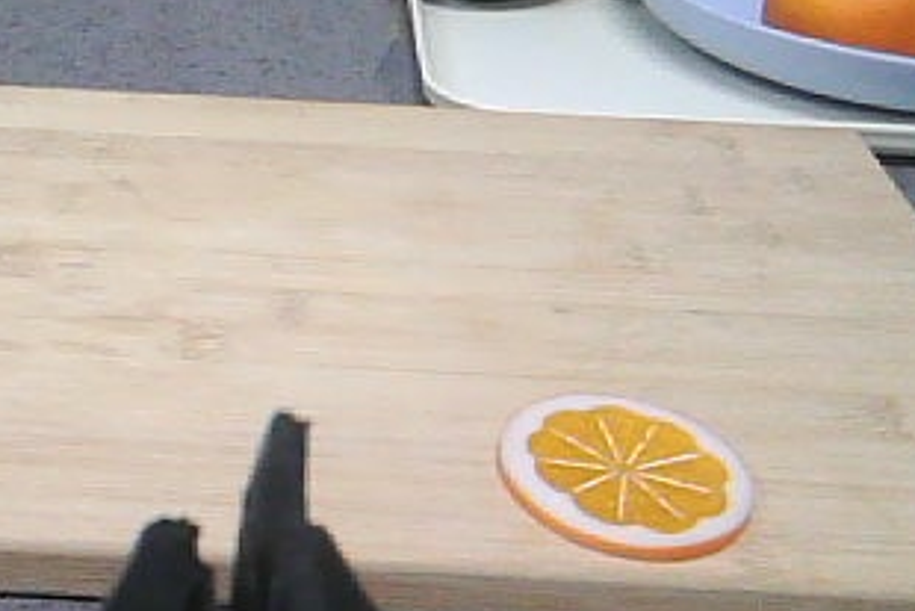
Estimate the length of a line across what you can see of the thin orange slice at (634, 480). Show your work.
Physical size ≈ 5.7 cm
Edge pixels: (501, 447), (750, 509)
Apparent size = √((750 − 501)² + (509 − 447)²) = 257 px
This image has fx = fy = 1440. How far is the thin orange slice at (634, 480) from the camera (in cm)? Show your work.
Depth = focal length × physical size / apparent size = 1440 × 5.7 / 257 = 31.9 cm
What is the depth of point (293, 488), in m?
0.126
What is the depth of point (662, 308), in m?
0.411
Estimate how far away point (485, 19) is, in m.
0.640
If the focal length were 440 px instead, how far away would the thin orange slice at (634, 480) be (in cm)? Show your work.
Depth = focal length × physical size / apparent size = 440 × 5.7 / 257 = 9.8 cm
